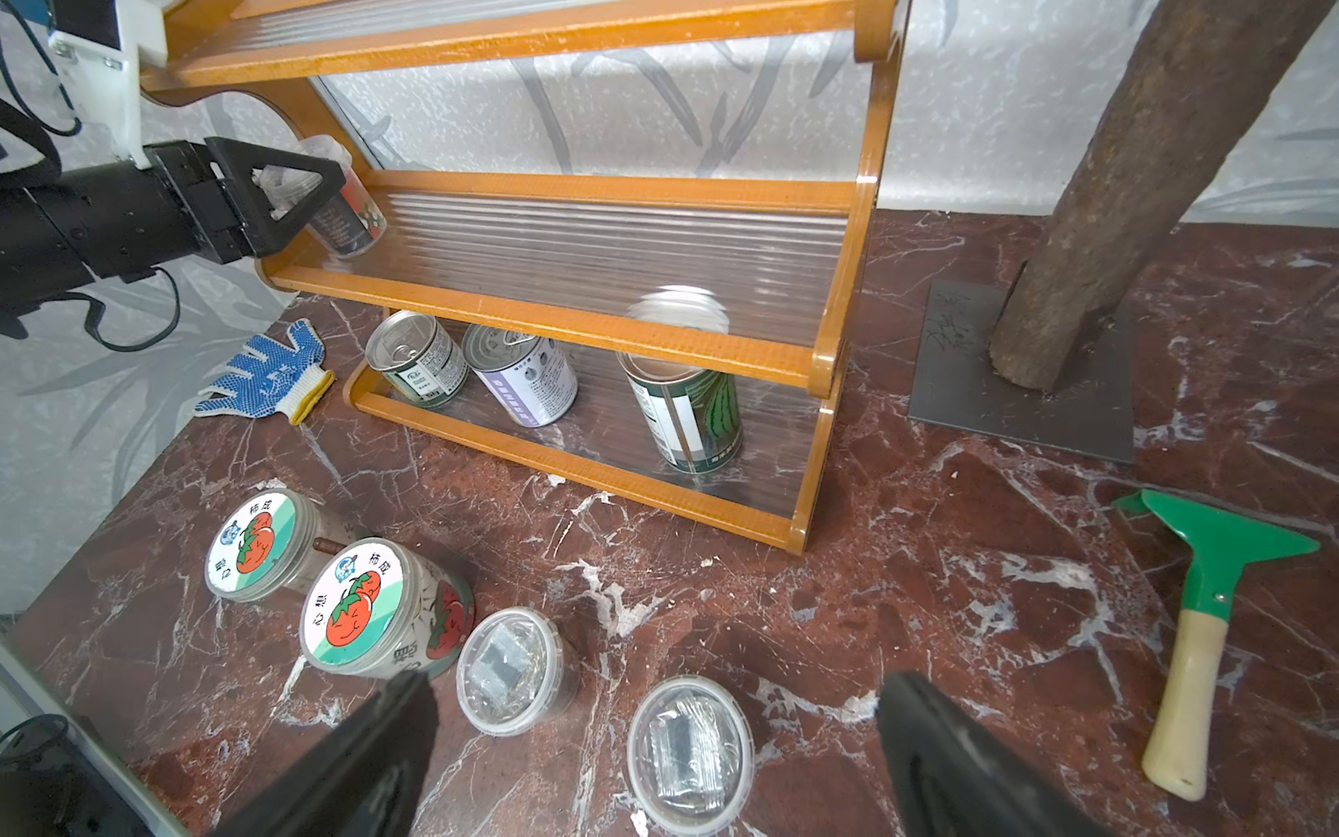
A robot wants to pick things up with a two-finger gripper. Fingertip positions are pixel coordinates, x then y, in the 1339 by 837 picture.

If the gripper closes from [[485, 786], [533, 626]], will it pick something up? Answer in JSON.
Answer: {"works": false, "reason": "finger_hits_object"}

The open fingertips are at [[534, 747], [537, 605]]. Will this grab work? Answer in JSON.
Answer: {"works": true}

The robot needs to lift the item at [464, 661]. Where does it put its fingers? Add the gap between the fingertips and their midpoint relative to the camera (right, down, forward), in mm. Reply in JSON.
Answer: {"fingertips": [[508, 754], [547, 602]], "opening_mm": 90, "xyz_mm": [-87, 163, 328]}

